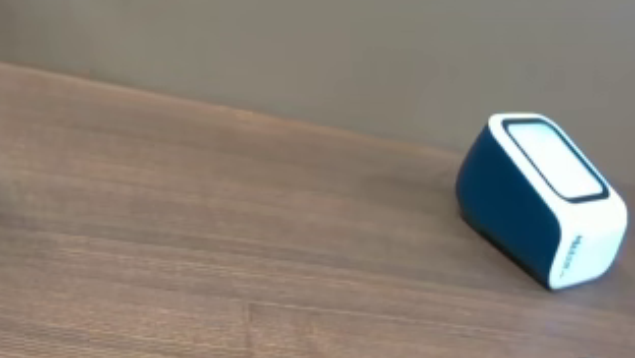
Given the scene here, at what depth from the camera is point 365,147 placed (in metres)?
0.637

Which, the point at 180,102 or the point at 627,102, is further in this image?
the point at 627,102

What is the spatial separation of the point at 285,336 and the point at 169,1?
33.5cm

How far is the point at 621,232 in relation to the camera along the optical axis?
1.733 ft

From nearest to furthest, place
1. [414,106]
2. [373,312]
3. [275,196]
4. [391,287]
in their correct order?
[373,312] → [391,287] → [275,196] → [414,106]

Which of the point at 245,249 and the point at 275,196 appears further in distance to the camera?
the point at 275,196

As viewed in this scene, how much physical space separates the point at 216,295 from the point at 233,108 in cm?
27.9

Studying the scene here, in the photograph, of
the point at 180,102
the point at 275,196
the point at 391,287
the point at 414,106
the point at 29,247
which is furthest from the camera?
the point at 414,106

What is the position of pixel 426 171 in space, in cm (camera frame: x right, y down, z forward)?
(9.8, -0.7, 63.2)

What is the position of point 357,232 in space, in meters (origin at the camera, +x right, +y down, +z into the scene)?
(0.027, 0.040, 0.497)

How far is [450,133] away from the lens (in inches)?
27.11

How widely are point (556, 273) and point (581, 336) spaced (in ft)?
0.161

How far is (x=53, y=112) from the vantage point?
0.511m

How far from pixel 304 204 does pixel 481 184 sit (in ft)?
0.473

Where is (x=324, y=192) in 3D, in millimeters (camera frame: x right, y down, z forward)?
(4, 10, 535)

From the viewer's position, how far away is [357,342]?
390 millimetres

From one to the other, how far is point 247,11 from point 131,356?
0.359m

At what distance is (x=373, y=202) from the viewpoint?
548 mm

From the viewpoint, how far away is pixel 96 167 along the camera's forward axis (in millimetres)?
462

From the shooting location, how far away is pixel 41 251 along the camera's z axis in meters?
0.366

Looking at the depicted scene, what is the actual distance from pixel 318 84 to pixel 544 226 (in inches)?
9.61

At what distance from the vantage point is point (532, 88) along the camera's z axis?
0.674m

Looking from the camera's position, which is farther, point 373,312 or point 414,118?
point 414,118
